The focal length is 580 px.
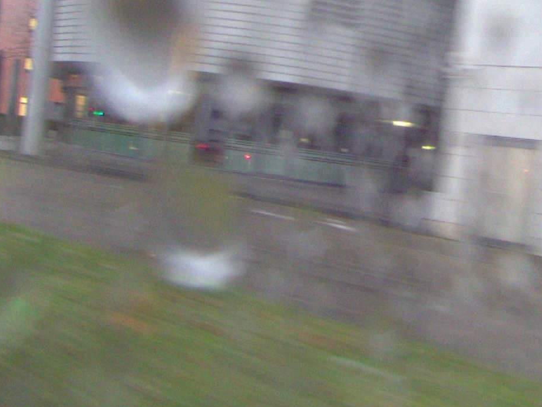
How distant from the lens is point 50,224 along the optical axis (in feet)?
29.7

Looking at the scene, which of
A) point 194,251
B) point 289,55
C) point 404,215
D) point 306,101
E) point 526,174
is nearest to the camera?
point 194,251

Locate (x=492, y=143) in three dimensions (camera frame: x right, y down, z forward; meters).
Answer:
(4.48, -1.17, 11.18)

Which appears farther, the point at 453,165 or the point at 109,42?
the point at 109,42

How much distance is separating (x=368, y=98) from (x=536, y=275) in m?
13.2

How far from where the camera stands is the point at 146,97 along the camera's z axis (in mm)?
23513

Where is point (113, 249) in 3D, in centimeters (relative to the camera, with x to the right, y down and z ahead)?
(-164, 48, 678)

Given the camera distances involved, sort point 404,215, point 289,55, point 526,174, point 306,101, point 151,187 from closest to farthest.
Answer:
point 526,174 < point 404,215 < point 151,187 < point 289,55 < point 306,101

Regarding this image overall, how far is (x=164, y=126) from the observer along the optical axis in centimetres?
2306

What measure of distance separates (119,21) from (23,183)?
9.97 metres

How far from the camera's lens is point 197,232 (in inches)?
381

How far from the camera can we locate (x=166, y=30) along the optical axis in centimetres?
2115

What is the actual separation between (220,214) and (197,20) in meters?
10.7

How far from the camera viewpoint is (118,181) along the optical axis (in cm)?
1702

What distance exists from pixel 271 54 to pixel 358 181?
5.47 metres

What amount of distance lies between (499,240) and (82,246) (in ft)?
25.6

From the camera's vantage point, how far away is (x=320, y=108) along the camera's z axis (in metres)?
21.5

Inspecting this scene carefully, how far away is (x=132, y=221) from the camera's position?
1022cm

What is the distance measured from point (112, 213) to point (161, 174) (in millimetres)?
8128

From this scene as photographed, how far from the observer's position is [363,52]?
19.7 m

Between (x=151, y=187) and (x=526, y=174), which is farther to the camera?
(x=151, y=187)

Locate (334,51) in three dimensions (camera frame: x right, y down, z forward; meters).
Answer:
(2.19, -5.00, 19.75)
